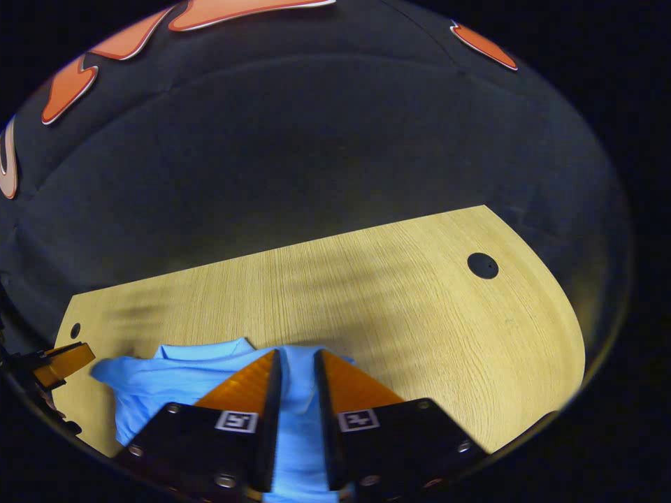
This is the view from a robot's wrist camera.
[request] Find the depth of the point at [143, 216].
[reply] 211 mm.
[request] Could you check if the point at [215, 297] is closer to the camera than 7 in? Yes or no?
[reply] No.
